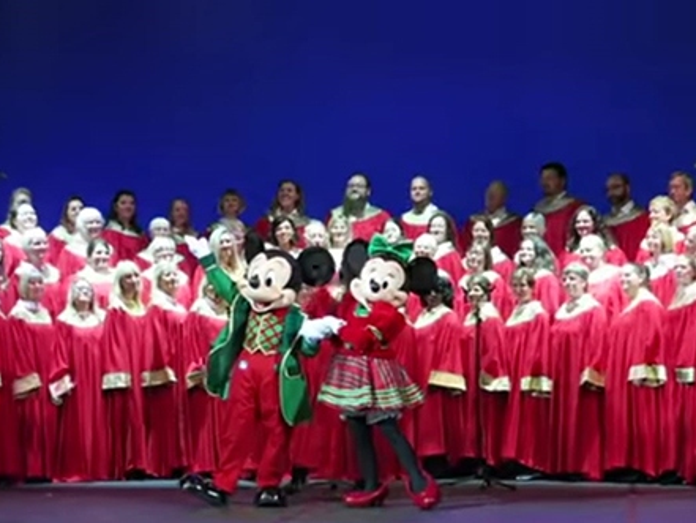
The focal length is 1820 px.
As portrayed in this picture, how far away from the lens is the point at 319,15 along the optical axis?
45.8 feet

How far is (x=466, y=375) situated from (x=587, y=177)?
9.65ft

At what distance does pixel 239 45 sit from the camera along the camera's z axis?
1406 cm

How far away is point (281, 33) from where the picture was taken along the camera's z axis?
46.0ft

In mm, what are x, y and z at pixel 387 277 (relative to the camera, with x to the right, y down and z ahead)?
(207, 83, 9584)

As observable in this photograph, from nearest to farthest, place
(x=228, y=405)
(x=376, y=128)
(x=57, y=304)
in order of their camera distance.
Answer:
(x=228, y=405), (x=57, y=304), (x=376, y=128)

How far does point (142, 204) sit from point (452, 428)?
400 centimetres

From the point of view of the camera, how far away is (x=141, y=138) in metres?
14.1

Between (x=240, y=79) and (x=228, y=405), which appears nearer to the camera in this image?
(x=228, y=405)

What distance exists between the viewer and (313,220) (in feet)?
41.0

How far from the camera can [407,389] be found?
31.4 feet

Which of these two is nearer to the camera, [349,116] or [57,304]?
[57,304]

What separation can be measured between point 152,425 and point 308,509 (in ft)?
6.55

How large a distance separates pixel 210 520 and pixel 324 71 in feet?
18.5

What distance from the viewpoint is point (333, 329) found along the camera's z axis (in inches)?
375

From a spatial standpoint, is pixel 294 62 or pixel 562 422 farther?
pixel 294 62

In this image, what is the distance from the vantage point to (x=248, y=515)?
30.3 feet

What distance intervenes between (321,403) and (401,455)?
1405mm

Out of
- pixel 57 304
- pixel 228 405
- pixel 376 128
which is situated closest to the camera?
pixel 228 405

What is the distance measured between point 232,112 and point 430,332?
3.71m

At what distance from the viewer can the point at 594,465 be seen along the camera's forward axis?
1095 cm

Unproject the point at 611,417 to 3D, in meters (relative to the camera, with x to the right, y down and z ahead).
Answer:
(1.58, 0.94, 10.95)

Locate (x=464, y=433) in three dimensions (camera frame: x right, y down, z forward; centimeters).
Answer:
(71, 104, 1108)
